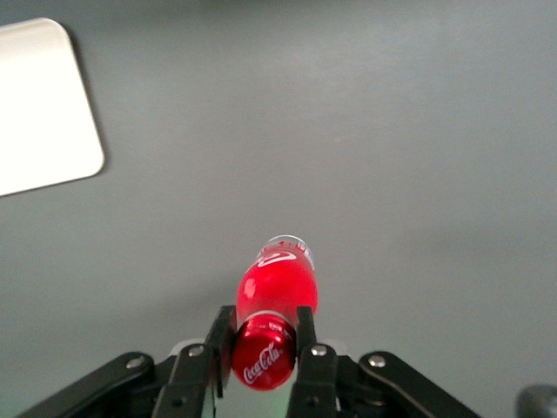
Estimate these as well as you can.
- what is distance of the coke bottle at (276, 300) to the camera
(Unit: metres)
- 0.178 metres
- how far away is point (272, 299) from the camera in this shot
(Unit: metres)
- 0.178 metres
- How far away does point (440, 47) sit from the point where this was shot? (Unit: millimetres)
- 572 millimetres
